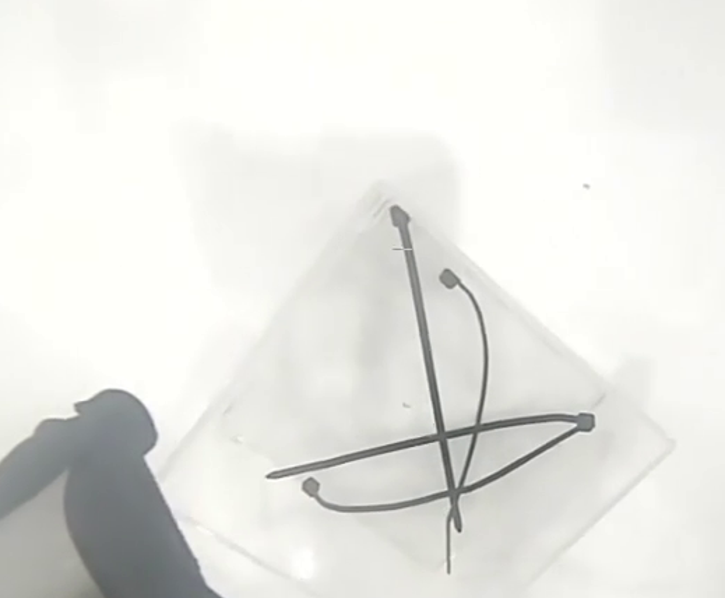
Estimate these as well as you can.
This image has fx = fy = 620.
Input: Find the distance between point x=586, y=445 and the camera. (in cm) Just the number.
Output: 18.5
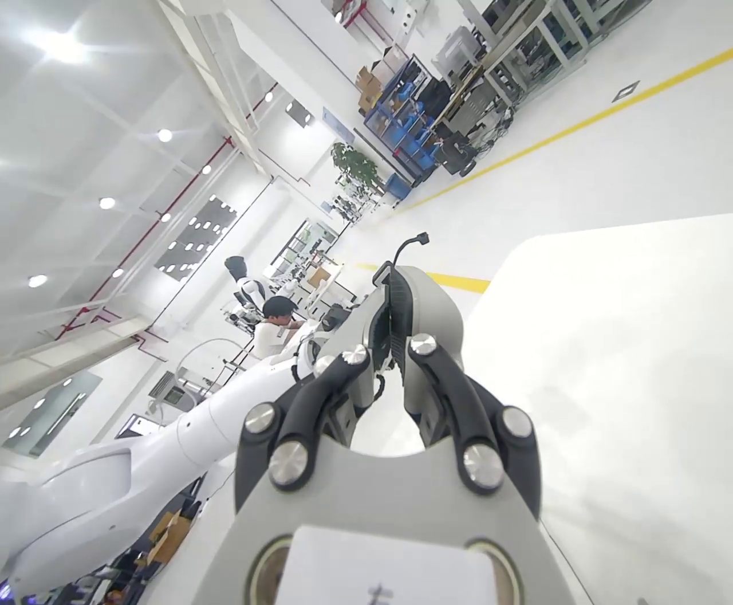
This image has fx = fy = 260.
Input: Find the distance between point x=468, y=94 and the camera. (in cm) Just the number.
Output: 351.4
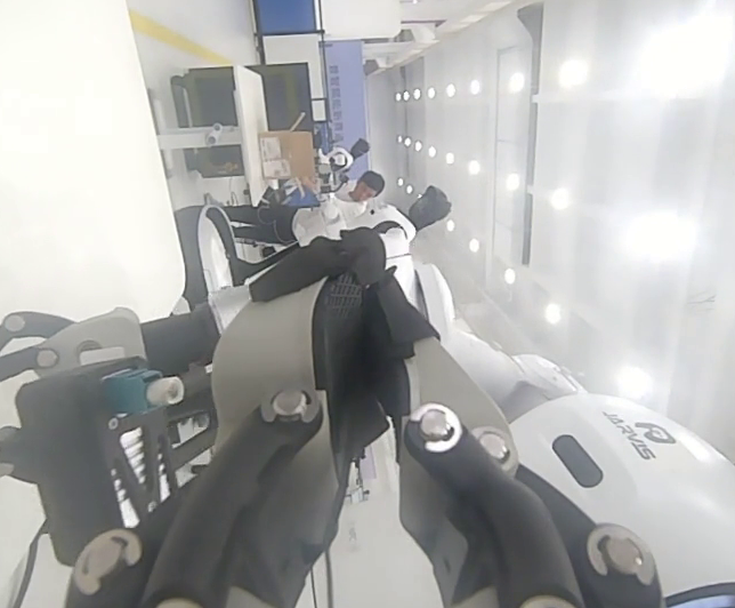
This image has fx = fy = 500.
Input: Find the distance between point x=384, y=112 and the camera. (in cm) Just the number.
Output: 653.9
